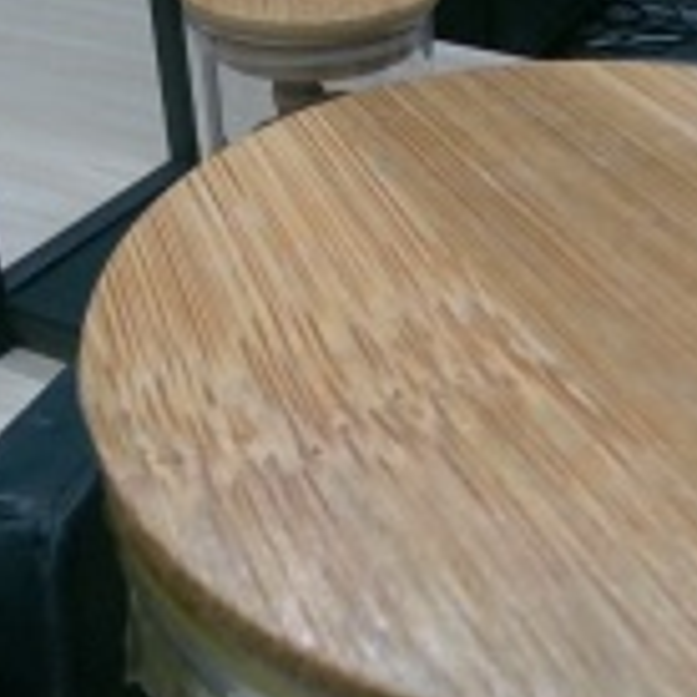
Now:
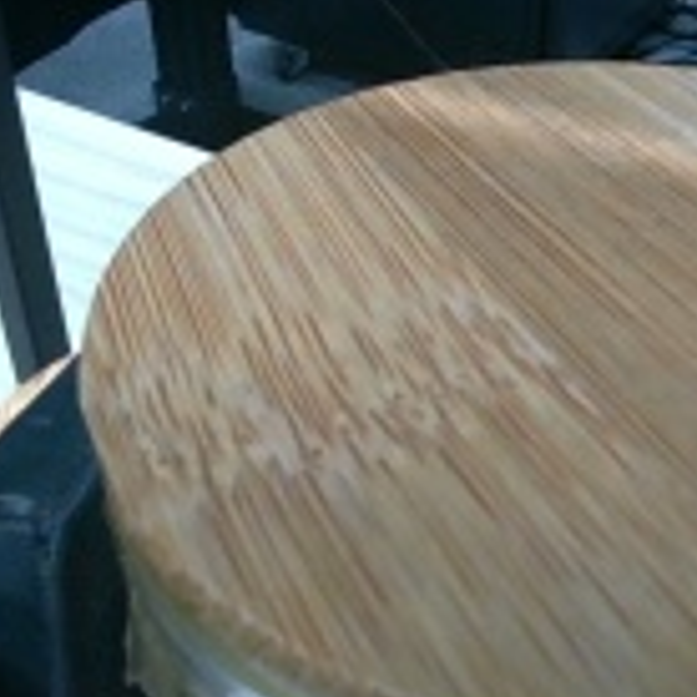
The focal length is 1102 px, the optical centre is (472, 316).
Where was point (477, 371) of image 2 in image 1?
moved
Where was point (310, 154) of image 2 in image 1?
on the gripper
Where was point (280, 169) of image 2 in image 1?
on the gripper
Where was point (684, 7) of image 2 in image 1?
out of view
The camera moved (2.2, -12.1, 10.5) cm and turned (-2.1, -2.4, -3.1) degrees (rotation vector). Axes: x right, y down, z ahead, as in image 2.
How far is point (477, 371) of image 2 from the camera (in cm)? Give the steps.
Match in image 1: it moved, so can't triangulate
Estimated depth ≈ 7.2 cm
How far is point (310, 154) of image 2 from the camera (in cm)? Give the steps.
Match in image 1: it moves with the camera, so can't triangulate
Estimated depth ≈ 9.3 cm
